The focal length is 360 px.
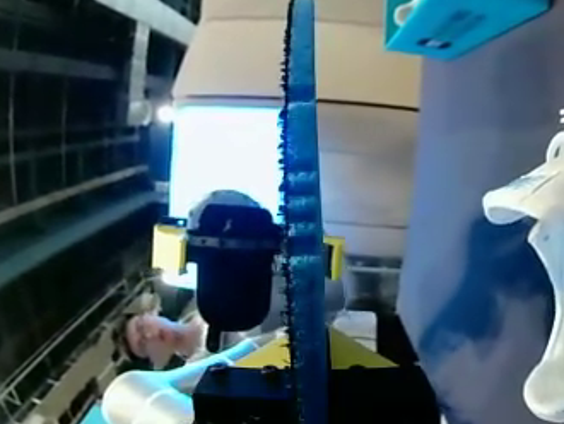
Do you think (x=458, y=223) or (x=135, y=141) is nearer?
(x=458, y=223)

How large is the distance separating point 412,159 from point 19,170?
520.9 centimetres

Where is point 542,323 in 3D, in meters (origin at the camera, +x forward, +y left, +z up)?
(0.301, -0.277, -0.126)

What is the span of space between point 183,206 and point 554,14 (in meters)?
1.906

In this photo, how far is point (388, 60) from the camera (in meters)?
1.956

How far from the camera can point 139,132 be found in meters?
6.490

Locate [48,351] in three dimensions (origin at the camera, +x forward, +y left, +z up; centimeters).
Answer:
(512.3, 422.5, -250.0)

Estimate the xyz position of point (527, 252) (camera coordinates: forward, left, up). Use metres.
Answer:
(0.353, -0.287, -0.051)

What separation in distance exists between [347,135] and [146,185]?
5.959 m

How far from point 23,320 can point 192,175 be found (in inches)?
198.72

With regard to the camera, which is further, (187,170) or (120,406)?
(187,170)

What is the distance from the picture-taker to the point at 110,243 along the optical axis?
6393 millimetres

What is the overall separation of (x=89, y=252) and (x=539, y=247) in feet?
22.595

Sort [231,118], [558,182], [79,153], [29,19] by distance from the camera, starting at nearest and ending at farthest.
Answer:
[558,182]
[231,118]
[29,19]
[79,153]

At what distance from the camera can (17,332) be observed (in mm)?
4498

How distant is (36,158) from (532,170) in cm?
588.9

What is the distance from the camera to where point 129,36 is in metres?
5.493

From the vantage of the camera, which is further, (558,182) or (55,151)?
(55,151)

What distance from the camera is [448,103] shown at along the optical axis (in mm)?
640

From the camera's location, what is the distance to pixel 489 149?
46.5cm

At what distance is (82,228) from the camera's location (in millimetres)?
5694

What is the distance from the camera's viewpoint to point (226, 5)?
2.112 m

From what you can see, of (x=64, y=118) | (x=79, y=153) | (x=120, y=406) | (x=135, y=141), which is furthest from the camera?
(x=135, y=141)
